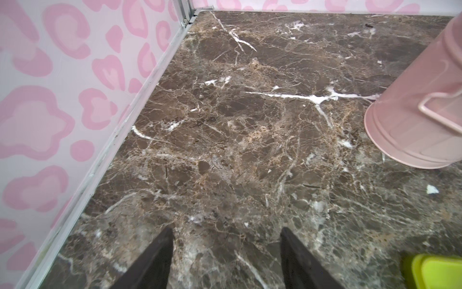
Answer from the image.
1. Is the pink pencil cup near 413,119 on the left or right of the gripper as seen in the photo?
right
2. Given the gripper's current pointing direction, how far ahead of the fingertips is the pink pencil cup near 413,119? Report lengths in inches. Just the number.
2.9
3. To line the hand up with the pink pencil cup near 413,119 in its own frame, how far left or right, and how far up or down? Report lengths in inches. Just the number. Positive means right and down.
(6.5, -1.6)
